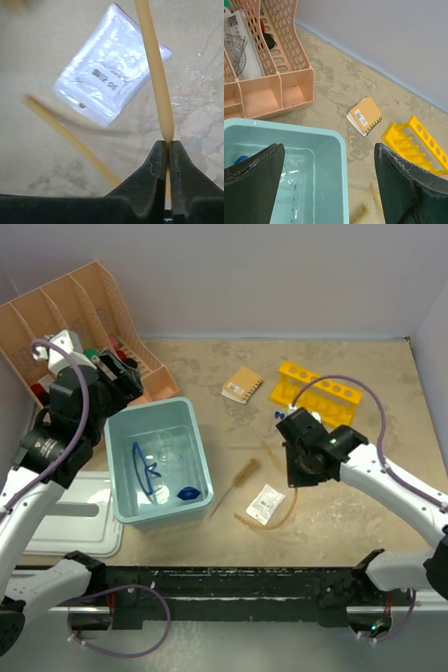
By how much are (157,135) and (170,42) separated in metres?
0.090

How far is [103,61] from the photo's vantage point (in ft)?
0.817

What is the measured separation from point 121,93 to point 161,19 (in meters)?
0.072

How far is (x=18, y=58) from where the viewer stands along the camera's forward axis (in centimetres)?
26.8

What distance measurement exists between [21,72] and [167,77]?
0.418 feet

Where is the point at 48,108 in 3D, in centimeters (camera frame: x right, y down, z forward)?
(-5.6, -0.3, 28.5)

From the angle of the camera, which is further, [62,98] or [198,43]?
[62,98]

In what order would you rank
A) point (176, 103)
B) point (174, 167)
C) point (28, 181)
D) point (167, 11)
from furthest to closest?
point (28, 181) → point (176, 103) → point (167, 11) → point (174, 167)

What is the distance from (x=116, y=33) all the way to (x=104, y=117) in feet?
0.257

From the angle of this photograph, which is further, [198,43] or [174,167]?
[198,43]

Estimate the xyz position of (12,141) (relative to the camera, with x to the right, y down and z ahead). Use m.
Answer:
(-0.096, 0.029, 0.313)

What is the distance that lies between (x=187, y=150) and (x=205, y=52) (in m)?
0.098

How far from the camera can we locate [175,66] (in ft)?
0.783

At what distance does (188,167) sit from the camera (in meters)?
0.100

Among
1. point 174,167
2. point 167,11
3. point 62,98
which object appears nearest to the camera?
point 174,167

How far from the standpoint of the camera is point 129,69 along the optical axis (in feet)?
0.811

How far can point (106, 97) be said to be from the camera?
0.264m

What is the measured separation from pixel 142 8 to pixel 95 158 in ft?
0.503

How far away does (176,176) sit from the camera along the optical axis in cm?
9.4

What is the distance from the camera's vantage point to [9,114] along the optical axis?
0.298 metres

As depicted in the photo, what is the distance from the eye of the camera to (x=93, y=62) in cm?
25.2

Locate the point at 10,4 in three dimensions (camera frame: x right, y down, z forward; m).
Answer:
(-0.074, -0.080, 0.238)
